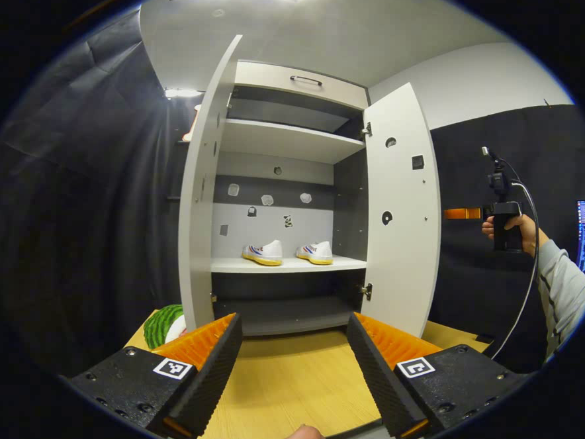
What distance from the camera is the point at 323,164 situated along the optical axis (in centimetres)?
89.5

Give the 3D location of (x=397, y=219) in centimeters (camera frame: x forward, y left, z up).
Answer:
(49.3, -26.7, 0.1)

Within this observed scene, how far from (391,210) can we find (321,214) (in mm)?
392

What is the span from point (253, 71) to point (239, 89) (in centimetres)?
9.0

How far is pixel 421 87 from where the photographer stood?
129.7 cm

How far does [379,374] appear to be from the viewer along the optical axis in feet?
0.208

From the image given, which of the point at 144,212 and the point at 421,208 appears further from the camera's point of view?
the point at 144,212

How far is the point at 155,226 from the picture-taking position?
2.851 feet

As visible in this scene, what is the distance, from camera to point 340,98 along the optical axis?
0.611 m

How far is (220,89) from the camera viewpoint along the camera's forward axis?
11.41 inches

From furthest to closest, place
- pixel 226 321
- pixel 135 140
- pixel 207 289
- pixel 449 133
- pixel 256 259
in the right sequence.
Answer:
pixel 449 133 → pixel 135 140 → pixel 256 259 → pixel 207 289 → pixel 226 321

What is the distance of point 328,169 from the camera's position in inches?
35.55

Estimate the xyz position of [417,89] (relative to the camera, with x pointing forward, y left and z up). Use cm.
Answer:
(134.5, -115.9, 138.0)

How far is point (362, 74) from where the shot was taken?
1.733m

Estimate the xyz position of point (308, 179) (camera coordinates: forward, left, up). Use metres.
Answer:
(0.871, -0.068, 0.189)

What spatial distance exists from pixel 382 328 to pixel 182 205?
0.245 metres

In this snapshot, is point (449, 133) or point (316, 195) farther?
point (449, 133)

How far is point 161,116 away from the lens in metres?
0.909

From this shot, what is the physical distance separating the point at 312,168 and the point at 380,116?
0.397 m

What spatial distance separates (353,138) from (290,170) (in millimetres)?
295

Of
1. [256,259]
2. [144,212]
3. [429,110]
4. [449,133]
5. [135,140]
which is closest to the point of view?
[256,259]

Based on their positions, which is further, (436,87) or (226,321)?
(436,87)

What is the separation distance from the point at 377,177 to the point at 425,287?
37.3cm
